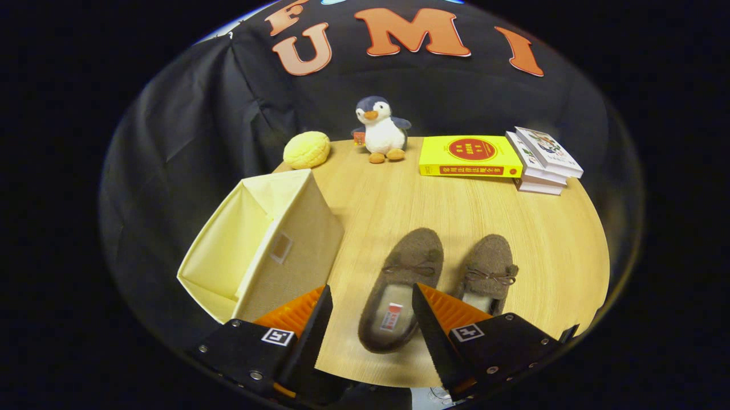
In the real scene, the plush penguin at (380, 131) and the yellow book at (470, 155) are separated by 262 mm, point to point.
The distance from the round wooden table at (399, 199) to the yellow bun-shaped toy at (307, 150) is 351 mm.
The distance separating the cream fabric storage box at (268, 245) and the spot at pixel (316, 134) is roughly 520 mm.
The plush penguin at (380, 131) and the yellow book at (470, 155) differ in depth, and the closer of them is the yellow book.
